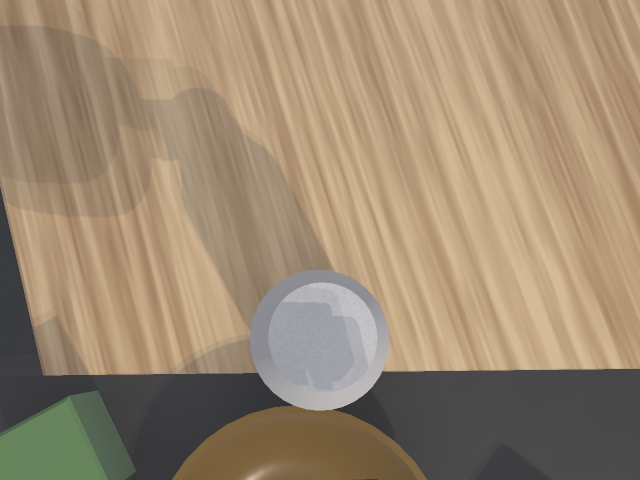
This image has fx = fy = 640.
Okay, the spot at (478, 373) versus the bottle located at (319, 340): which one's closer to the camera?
the bottle located at (319, 340)
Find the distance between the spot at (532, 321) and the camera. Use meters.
0.288 meters, roughly.
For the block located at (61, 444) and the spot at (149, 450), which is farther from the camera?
the spot at (149, 450)
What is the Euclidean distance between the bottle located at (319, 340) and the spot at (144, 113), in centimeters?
Best guess: 17.2 centimeters.
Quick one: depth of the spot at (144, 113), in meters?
Around 0.299 meters.
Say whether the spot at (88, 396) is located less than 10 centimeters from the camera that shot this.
No.
